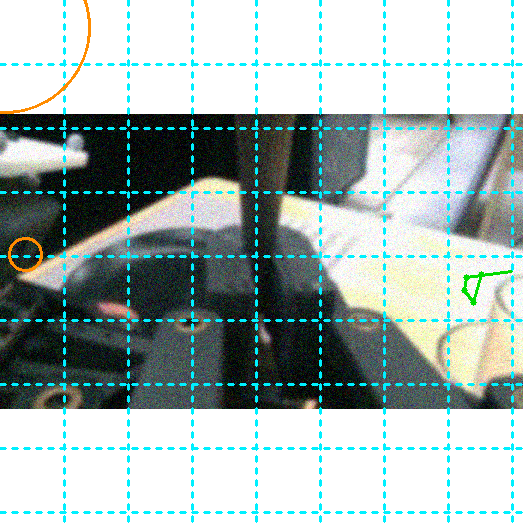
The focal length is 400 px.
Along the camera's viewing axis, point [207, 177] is 1.7 m out.
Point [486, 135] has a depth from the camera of 2.8 m.
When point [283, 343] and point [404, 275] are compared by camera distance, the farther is point [404, 275].
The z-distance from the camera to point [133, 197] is 1.4 m.
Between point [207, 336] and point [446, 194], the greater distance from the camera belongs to point [446, 194].
